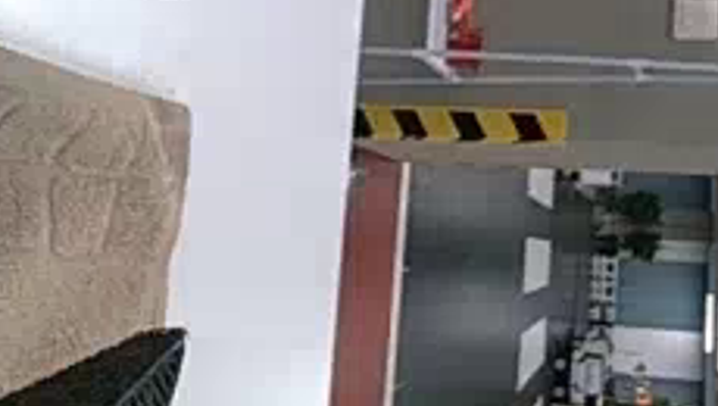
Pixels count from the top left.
- depth difference (point (x=650, y=185) farther than point (x=469, y=354)): 9.68 meters.
- closest between point (x=469, y=245) and point (x=32, y=151): Point (x=32, y=151).
- viewer distance to point (x=385, y=391): 3.08 meters.
